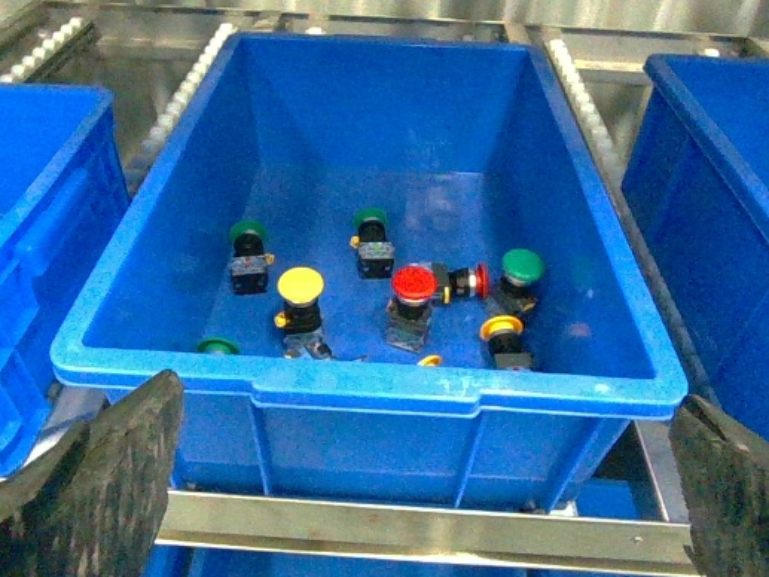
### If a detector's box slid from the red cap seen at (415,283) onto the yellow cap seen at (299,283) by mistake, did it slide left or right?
left

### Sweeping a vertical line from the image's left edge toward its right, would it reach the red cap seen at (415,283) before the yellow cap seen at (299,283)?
no

